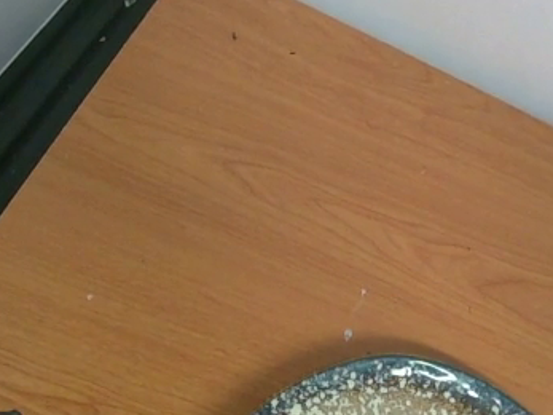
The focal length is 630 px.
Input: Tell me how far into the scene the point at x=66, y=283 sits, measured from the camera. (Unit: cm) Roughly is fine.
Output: 37
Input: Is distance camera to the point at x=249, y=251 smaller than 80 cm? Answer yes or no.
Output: yes
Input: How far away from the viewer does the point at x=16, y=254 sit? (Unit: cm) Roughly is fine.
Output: 37
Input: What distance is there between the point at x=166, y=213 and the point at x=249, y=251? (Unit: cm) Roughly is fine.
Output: 6
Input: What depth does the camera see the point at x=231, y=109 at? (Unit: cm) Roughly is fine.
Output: 47
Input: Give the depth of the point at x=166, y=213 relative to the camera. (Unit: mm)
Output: 409
